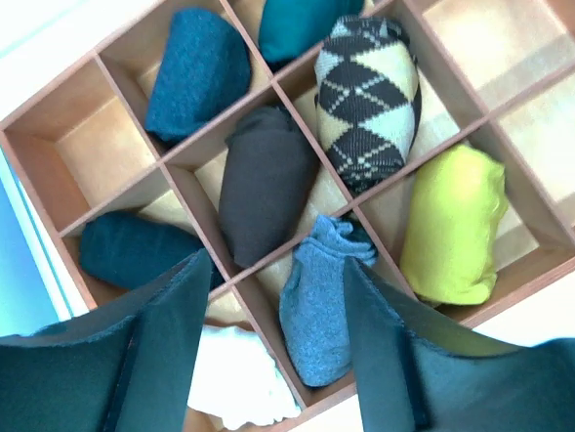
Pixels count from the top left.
As the crow flies, the grey sock at pixel 322,318 to the white sock at pixel 236,383 is 67 millimeters.
The camera's distance to the grey sock at pixel 322,318 comes out to 211 millimeters.
The camera's distance to the black sock at pixel 264,181 comes out to 218 millimeters.
